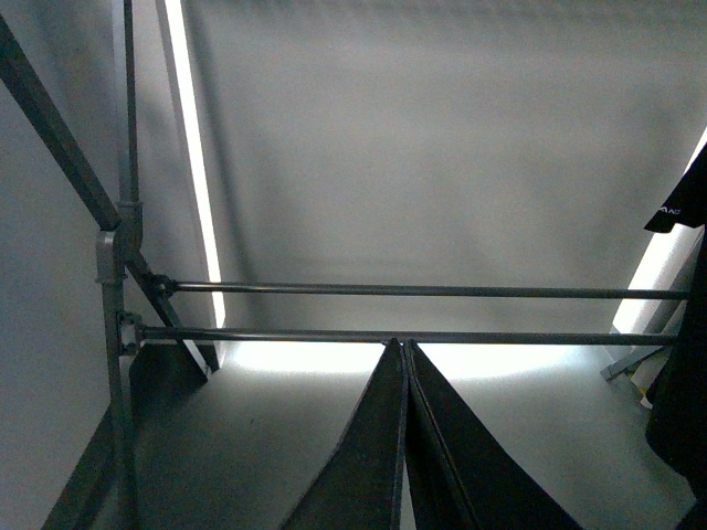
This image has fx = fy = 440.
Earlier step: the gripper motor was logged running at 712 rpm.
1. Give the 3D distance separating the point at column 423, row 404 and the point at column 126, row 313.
The point at column 126, row 313 lies at a distance from the point at column 423, row 404 of about 0.918 m.
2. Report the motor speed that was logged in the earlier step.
The gripper motor was logged at 712 rpm.
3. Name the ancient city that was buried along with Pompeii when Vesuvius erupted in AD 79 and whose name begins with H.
Herculaneum
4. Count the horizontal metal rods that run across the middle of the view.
Two rods
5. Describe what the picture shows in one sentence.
A dim grey enclosure with a metal frame and glowing strips of light is seen past a dark, pointed gripper, with something black at the right edge.
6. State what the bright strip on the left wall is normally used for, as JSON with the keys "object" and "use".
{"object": "light strip", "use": "lighting up the space"}
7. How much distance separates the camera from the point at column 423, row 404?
The point at column 423, row 404 lies at roughly 0.077 m from the camera.
